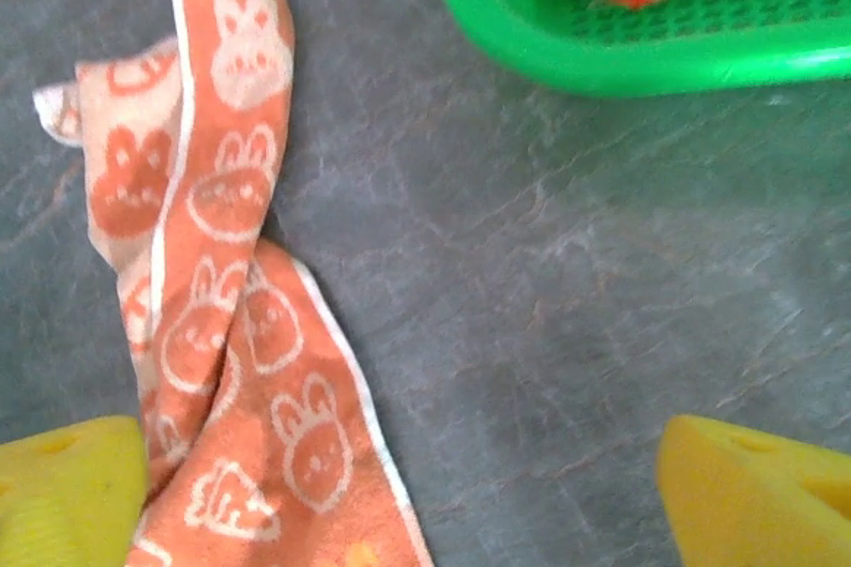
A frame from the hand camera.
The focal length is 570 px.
To set a cup down right next to the green basket @ column 793, row 32, which side of the image should it go on, left or right?
Answer:
Right
Which way should the camera turn, right or left, for the cloth @ column 275, row 482 to leave the frame before whatever is at the centre of the current view does?
Answer:
Right
